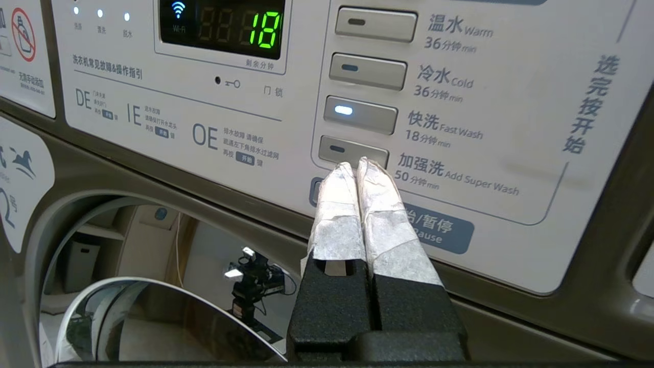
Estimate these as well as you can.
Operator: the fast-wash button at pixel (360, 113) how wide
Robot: 1.1 centimeters
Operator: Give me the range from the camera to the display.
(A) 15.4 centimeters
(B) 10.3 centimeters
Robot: A
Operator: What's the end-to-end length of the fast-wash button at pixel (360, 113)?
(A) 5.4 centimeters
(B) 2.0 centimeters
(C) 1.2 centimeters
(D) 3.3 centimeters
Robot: D
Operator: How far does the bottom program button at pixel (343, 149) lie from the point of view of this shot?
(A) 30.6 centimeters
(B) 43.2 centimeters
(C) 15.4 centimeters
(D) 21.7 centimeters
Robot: C
